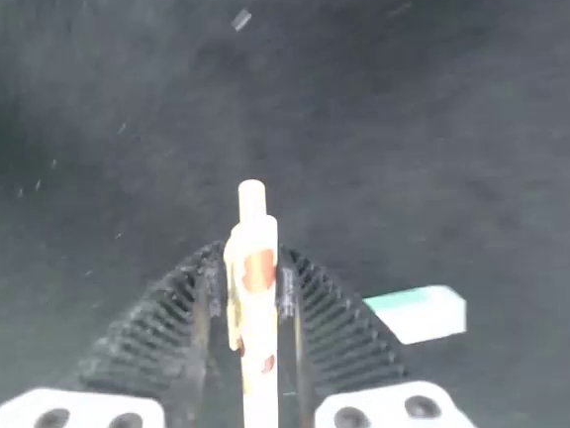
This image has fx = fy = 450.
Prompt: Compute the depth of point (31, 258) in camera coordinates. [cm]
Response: Approximately 18.3 cm.

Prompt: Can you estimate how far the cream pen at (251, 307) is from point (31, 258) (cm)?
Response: Approximately 11.0 cm.

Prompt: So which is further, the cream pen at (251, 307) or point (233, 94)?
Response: Point (233, 94).

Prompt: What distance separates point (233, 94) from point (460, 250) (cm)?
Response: Approximately 12.4 cm.

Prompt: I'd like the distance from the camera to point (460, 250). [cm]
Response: Approximately 20.9 cm.

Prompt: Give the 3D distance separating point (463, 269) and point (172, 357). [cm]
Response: Approximately 15.9 cm.

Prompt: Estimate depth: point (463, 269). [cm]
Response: Approximately 21.1 cm.

